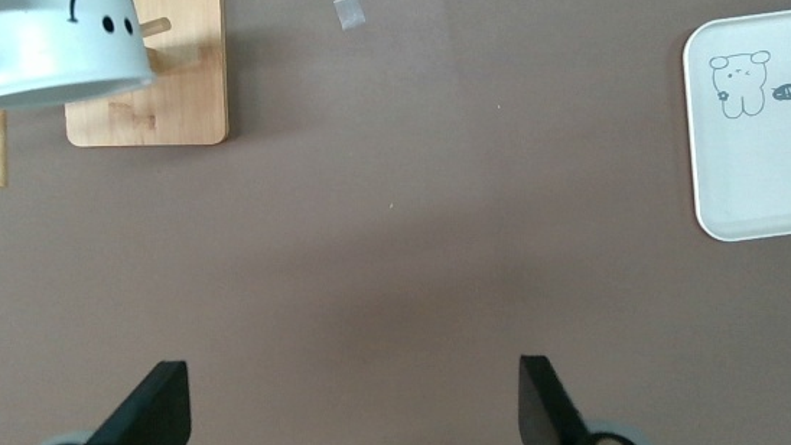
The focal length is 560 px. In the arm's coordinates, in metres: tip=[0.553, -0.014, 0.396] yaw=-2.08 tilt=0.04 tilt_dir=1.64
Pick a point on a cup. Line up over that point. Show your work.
Cup: at (46, 33)
Going straight down, the gripper lands at: (395, 178)
Error right in the image: about -0.165 m
Error up in the image: about 0.115 m
Image right, in the arm's axes = (cos(yaw), sin(yaw)) = (cos(-2.08), sin(-2.08)) = (-0.487, -0.873)
Image up, in the arm's axes = (-sin(yaw), cos(yaw)) = (0.873, -0.487)
Move = error right * image right + error up * image up = -0.165 * (-0.487, -0.873) + 0.115 * (0.873, -0.487) = (0.181, 0.088) m
Target = tip + move = (0.553, -0.014) + (0.181, 0.088) = (0.734, 0.074) m
Distance to move = sqrt(0.181^2 + 0.088^2) = 0.201 m
Lined up before the move (within 0.02 m)? 0.201 >= 0.02, so no
